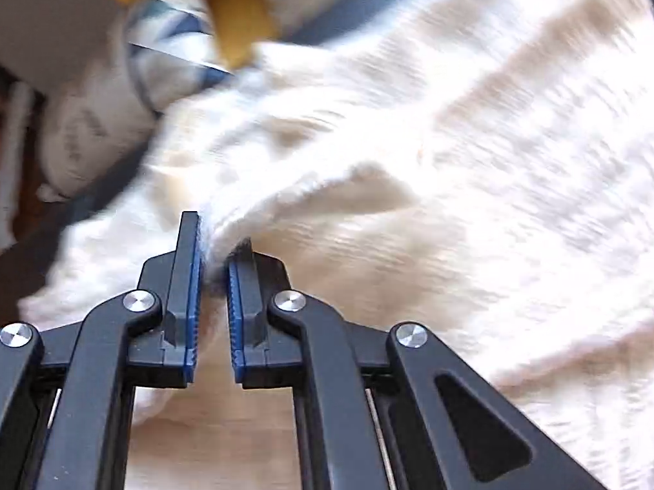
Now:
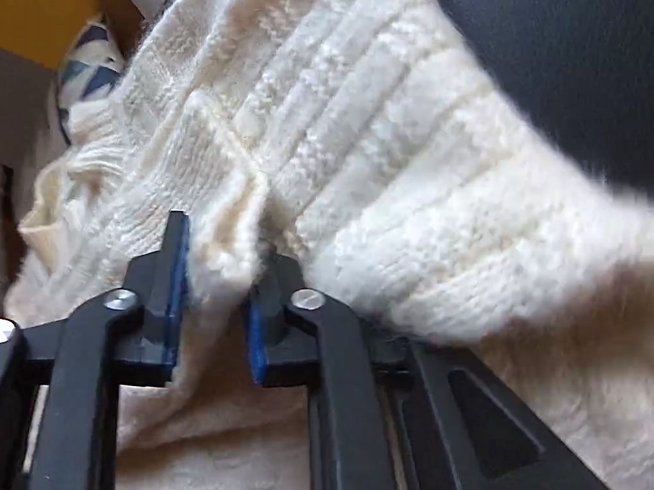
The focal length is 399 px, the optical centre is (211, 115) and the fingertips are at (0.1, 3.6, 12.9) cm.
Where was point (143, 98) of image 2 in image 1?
[393, 62]
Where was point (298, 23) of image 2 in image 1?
[594, 50]
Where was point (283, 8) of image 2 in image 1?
[586, 35]
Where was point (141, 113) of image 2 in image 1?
[386, 76]
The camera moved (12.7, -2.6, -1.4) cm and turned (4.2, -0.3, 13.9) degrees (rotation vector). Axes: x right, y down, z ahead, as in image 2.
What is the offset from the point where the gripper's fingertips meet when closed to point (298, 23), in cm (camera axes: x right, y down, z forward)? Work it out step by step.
Match in image 1: (594, 50)
Lens distortion: too large to triangulate
Estimated depth ≈ 12.4 cm
Right of the camera ≈ 2.8 cm
Down from the camera ≈ -3.0 cm
From the fingertips = (right, down, depth) - fingertips = (2.8, -3.0, 12.4) - (0.1, 3.6, 12.9) = (2.7, -6.6, -0.5) cm
Would the fingertips close on that exact spot? no
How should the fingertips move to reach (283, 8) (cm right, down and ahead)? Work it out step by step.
Match in image 1: (586, 35)
Lens distortion: too large to triangulate
Estimated depth ≈ 12.9 cm
Right of the camera ≈ 2.4 cm
Down from the camera ≈ -3.6 cm
From the fingertips = (right, down, depth) - fingertips = (2.4, -3.6, 12.9) - (0.1, 3.6, 12.9) = (2.3, -7.2, 0.0) cm
Would the fingertips close on that exact spot? no
